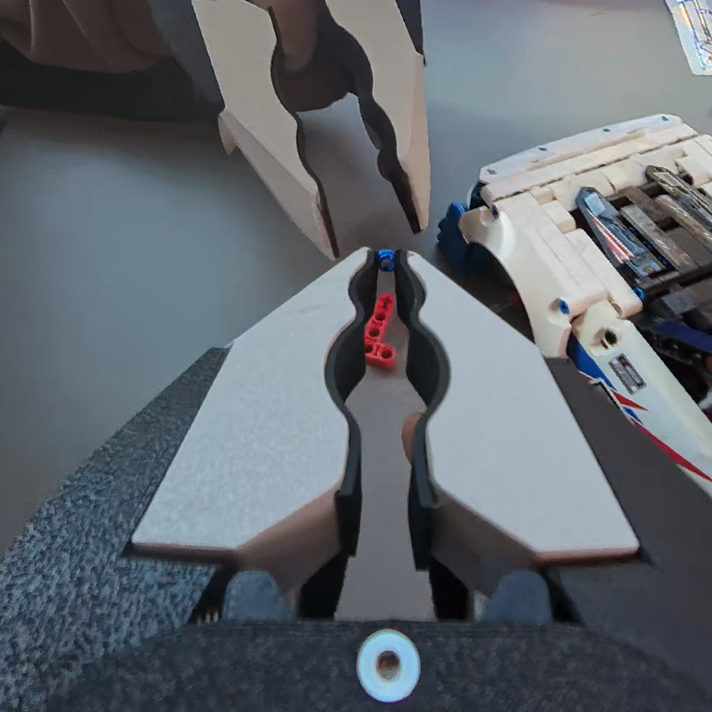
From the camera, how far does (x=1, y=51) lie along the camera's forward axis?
0.294m

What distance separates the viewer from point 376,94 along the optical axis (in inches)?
6.95

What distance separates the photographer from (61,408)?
0.216 m

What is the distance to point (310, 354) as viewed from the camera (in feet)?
0.313

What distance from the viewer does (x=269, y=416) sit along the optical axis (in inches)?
3.32

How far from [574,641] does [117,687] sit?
0.043 m

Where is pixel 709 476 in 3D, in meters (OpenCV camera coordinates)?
(0.100, 0.033, 0.145)

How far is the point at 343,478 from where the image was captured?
7.5 cm

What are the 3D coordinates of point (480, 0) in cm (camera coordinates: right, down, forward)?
(8.9, -25.4, 33.8)

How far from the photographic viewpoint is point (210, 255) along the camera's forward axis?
9.73 inches

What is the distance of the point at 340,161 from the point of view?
0.272m

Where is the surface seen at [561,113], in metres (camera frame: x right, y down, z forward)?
(0.120, -0.143, 0.281)

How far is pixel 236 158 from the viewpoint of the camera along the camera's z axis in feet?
0.907

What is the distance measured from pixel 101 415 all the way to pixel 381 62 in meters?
0.171

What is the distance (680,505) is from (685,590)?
1.2 cm
